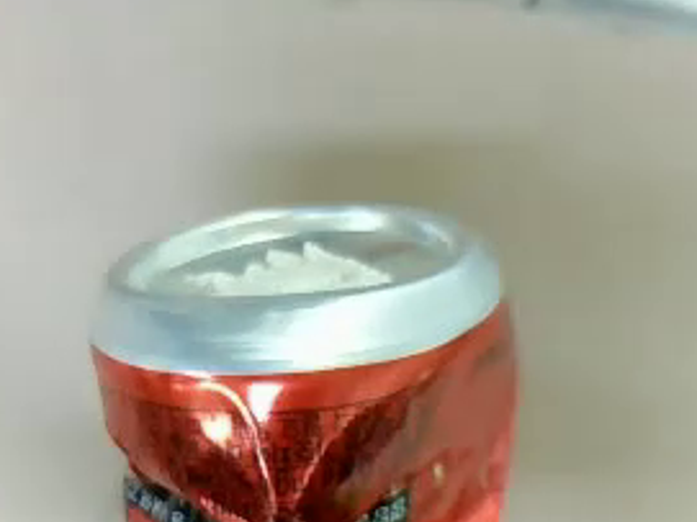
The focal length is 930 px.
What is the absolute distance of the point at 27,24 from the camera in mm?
182

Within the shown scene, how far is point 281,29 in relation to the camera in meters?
0.186

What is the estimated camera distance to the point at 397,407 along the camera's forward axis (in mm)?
114

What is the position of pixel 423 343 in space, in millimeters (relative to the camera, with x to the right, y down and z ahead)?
(9, 10, 116)

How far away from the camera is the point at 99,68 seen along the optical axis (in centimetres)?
18.5

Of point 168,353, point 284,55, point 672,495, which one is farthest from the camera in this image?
point 672,495

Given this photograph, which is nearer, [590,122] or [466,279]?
[466,279]

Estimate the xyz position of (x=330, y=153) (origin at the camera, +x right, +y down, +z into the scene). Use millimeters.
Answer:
(-4, -22, 192)

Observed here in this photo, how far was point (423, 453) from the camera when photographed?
117mm

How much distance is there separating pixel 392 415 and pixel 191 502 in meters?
0.027

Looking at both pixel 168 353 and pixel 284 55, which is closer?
pixel 168 353

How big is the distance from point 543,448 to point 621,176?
2.50 inches

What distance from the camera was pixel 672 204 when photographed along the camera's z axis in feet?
0.656

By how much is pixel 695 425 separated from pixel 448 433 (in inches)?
4.57

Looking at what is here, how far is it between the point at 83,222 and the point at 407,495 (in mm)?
104

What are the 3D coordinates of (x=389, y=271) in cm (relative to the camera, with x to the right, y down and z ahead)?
(0.5, 0.1, 12.4)

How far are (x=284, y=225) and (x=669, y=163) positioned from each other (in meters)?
0.100

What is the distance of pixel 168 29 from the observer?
184mm

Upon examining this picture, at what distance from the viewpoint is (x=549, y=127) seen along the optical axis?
0.195 meters

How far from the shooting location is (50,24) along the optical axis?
182 millimetres

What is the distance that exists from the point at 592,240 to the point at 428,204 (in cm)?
3.7

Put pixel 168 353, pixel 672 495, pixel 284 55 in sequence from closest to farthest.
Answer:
pixel 168 353 → pixel 284 55 → pixel 672 495

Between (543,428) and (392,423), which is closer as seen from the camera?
(392,423)
